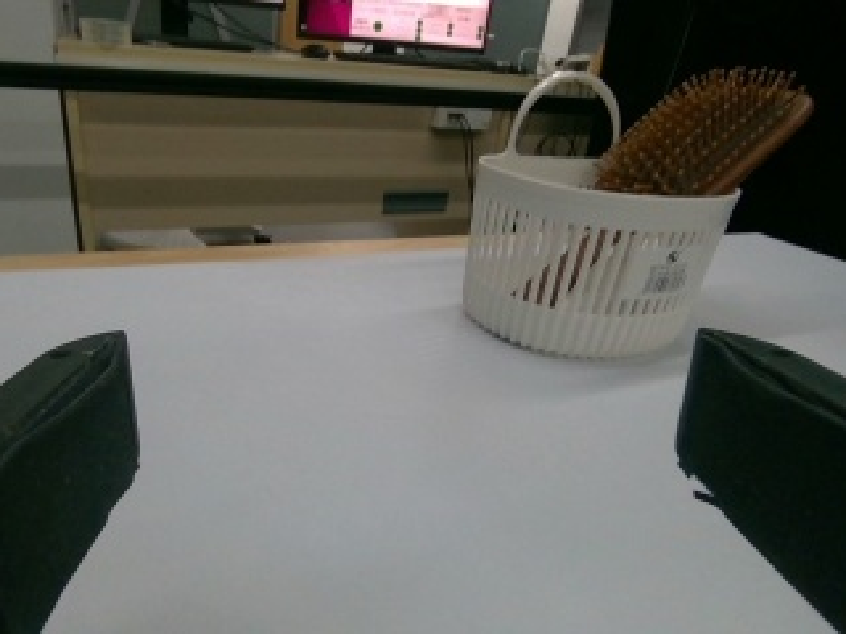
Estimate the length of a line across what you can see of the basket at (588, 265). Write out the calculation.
Physical size ≈ 14.2 cm
Edge pixels: (480, 178), (704, 273)
Size in the image = √((704 - 480)² + (273 - 178)²) = 243 px
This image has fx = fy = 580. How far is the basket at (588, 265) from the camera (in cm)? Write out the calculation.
Depth = focal length · physical size / size in the image = 580 · 14.2 / 243 = 33.9 cm
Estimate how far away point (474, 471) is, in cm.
24.5
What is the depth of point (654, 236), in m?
0.304
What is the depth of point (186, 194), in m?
1.442
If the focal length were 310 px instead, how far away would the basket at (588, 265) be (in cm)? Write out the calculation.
Depth = focal length · physical size / size in the image = 310 · 14.2 / 243 = 18.1 cm
